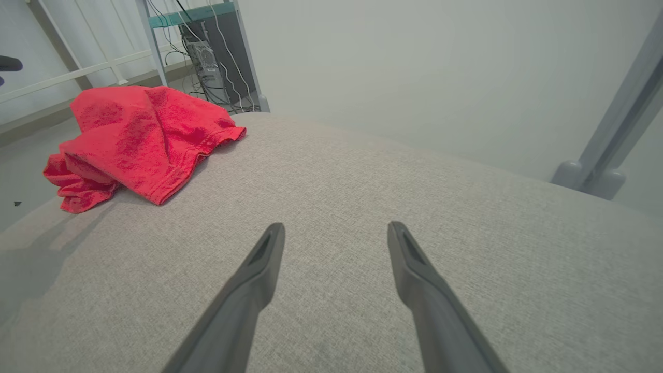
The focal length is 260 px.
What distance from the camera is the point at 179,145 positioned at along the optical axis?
33.6cm

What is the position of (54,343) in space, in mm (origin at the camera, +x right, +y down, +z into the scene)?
(-216, 106, 186)

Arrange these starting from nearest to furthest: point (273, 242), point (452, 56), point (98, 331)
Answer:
point (273, 242)
point (98, 331)
point (452, 56)

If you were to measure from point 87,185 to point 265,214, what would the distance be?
9.79 inches

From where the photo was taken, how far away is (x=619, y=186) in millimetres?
482

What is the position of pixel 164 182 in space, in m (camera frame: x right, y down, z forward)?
(-0.191, -0.029, 0.290)

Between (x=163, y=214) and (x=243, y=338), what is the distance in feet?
0.86

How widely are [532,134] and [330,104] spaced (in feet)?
1.75

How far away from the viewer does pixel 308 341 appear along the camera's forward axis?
0.532 ft

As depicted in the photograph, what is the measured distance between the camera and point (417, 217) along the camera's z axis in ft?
0.77

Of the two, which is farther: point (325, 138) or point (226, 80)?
point (226, 80)

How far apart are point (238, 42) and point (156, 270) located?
1797 mm

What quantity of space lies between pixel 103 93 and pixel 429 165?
40.4cm

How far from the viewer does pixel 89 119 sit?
291 millimetres

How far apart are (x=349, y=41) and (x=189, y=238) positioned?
63.2 cm

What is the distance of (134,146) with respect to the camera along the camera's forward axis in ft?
0.94

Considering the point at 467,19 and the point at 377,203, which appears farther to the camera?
the point at 467,19

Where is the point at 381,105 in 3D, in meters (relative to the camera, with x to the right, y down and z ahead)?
(0.135, -0.278, 0.696)

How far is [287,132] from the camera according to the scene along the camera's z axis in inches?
16.48

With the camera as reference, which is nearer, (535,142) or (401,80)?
(535,142)

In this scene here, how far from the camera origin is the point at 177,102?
0.35m

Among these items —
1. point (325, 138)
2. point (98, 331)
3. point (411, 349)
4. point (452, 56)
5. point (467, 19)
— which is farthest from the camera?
point (452, 56)

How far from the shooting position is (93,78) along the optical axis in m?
2.24
